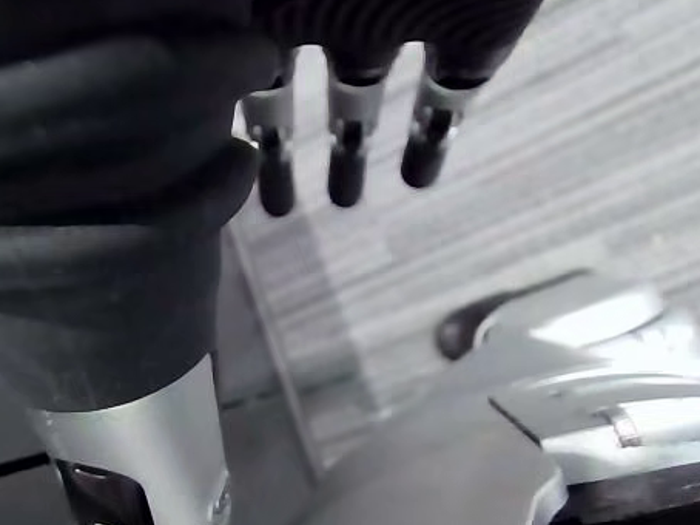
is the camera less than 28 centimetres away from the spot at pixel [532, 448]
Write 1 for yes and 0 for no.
1

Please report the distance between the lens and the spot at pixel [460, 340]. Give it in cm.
57.0 centimetres

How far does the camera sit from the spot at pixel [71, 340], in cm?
5.9 centimetres

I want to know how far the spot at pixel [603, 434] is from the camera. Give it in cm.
14.2 centimetres

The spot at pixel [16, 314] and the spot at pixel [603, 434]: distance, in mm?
152 millimetres

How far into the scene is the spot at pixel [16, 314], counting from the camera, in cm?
5.5 centimetres

